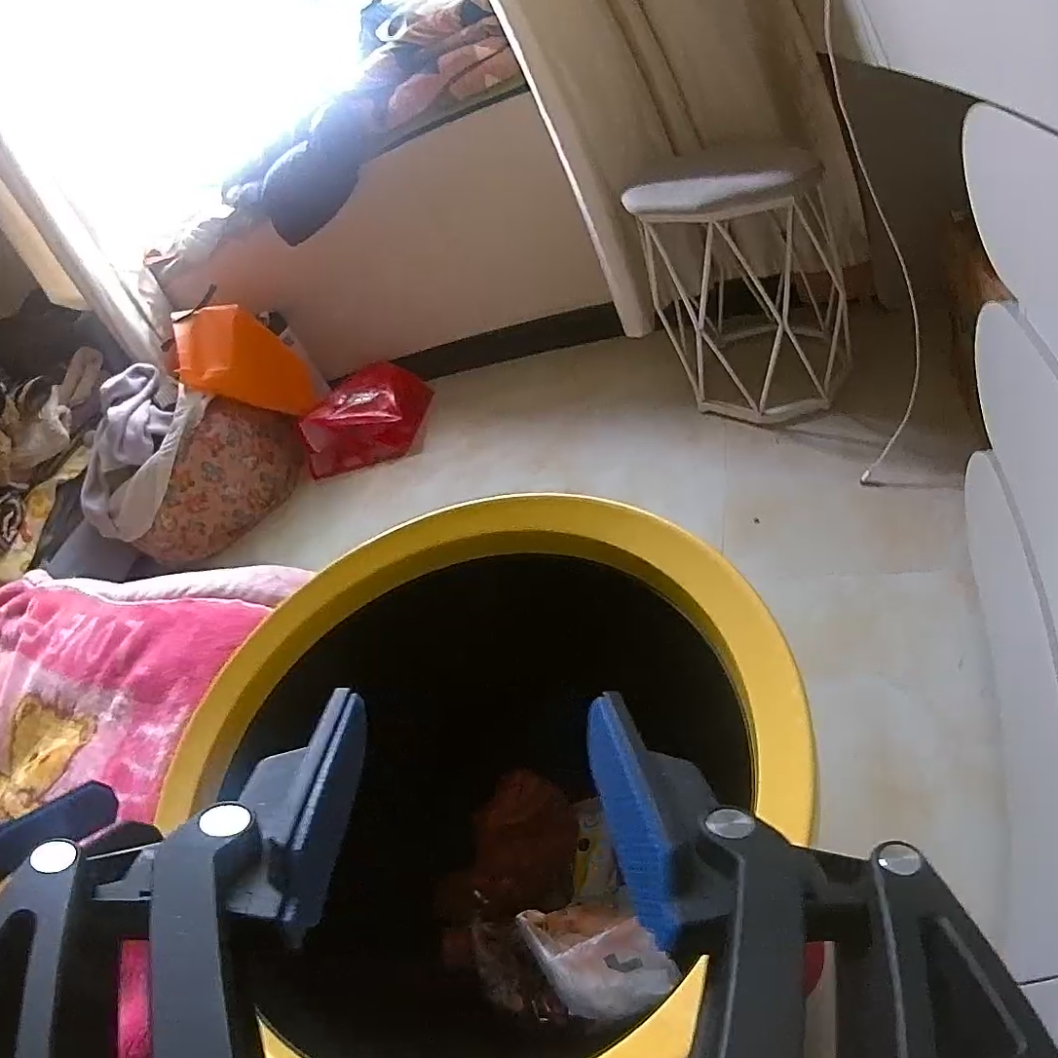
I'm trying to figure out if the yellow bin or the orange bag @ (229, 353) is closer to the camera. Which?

the yellow bin

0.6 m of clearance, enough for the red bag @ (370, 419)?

yes

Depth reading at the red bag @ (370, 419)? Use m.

1.46 m

